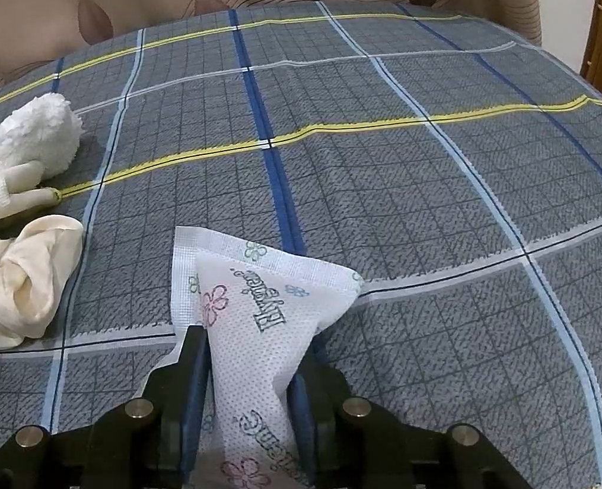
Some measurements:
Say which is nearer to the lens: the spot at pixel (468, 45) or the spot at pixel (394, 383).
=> The spot at pixel (394, 383)
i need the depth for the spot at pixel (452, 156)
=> Approximately 19.1 cm
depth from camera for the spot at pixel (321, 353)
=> Approximately 12.4 cm
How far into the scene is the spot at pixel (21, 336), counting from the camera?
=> Approximately 12.0 cm
